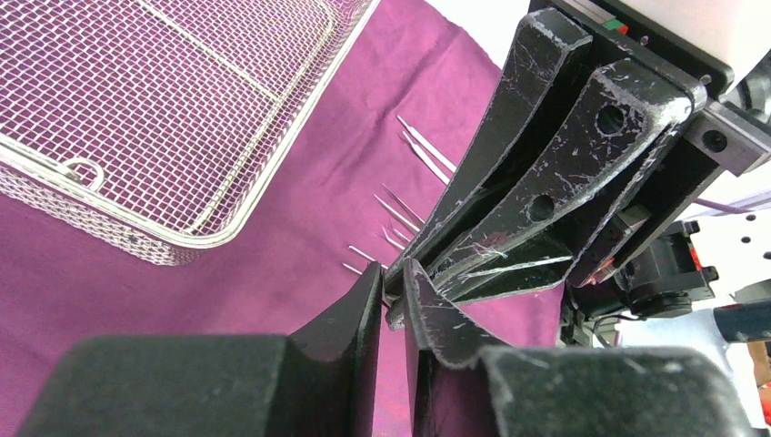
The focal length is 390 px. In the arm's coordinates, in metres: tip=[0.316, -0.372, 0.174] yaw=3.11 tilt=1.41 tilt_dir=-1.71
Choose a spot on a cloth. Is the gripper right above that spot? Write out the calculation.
Cloth: at (81, 291)
Spot straight below the gripper: (269, 341)
Gap right in the picture ≈ -0.107 m
Gap up in the picture ≈ 0.013 m
Picture right, in the arm's axes = (cos(yaw), sin(yaw)) = (cos(3.11), sin(3.11)) = (-1.000, 0.032)
Picture up, in the arm's axes = (-sin(yaw), cos(yaw)) = (-0.032, -1.000)
Move = gap right × picture right + gap up × picture up = -0.107 × (-1.000, 0.032) + 0.013 × (-0.032, -1.000) = (0.107, -0.016) m
Goal = tip + move = (0.316, -0.372) + (0.107, -0.016) = (0.423, -0.388) m
Length of the move = √(0.107² + (-0.016)²) = 0.108 m
Lined up (within 0.02 m)? 0.108 ≥ 0.02, so no
